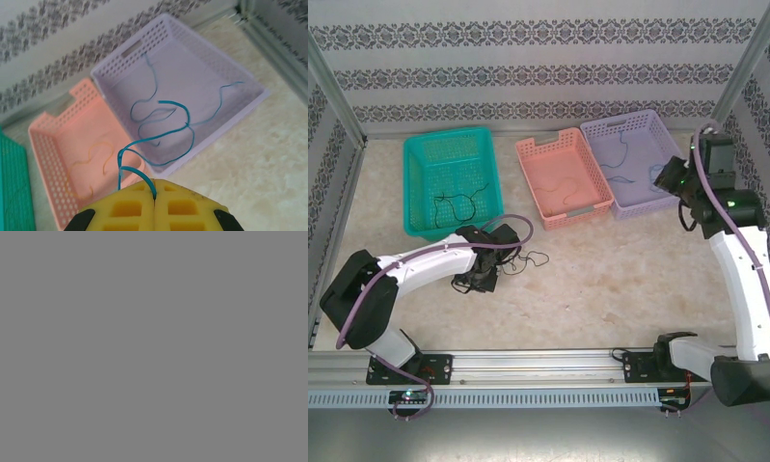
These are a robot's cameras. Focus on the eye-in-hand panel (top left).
What's the perforated lilac plastic basket @ (202, 82)'s width?
a. 25.4 cm
b. 50.7 cm
a
